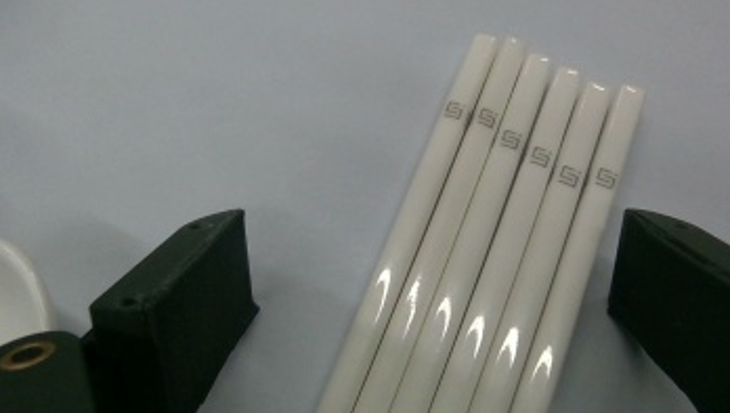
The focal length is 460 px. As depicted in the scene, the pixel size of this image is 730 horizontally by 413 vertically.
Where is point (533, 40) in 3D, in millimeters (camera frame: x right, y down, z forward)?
(50, -49, 132)

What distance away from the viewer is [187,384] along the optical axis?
0.067 meters

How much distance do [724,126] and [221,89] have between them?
138mm

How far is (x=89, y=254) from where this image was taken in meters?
0.111

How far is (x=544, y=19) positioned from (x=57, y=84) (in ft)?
0.477

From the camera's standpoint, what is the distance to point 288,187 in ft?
0.379

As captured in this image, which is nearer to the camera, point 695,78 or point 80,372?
point 80,372

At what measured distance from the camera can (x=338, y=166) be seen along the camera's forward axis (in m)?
0.117

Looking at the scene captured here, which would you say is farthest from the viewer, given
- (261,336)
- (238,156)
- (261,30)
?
(261,30)

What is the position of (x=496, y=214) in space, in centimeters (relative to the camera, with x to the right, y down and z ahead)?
(3.0, 0.2, 10.2)

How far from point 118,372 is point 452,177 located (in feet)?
0.248

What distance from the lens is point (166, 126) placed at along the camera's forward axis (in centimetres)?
12.7

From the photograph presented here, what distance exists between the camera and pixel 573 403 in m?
0.088

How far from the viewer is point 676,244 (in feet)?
0.226

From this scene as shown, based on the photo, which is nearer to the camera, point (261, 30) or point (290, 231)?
point (290, 231)

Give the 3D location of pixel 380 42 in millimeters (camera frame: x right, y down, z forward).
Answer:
(5, -49, 136)

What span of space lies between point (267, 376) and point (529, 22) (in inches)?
4.81

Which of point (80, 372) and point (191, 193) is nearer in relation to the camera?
point (80, 372)

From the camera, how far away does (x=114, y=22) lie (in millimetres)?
148

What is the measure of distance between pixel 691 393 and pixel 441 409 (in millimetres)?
41

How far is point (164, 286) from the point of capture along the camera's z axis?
6.4 cm

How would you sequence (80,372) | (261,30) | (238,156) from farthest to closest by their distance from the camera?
(261,30) > (238,156) > (80,372)

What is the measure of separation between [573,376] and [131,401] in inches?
3.12
